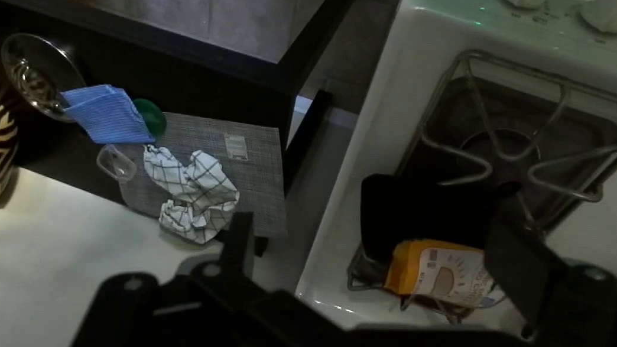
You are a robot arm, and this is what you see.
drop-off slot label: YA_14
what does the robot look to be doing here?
It looks like the gripper is handling or reaching for an orange-yellow packet on the stove.
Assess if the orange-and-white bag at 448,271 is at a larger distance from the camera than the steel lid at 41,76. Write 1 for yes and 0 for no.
0
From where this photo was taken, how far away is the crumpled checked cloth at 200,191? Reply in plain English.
About 971 mm from the camera.
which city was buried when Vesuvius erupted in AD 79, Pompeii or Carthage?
Pompeii was buried by the eruption of Vesuvius in AD 79.
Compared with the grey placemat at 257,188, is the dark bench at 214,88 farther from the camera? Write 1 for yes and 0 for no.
0
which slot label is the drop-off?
The drop-off slot label is YA_14.
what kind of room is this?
It looks like a kitchen, with a white gas stove next to a dark surface.
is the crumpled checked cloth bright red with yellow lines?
No, the crumpled checked cloth is white with dark lines.
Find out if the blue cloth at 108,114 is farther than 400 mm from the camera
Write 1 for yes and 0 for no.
1
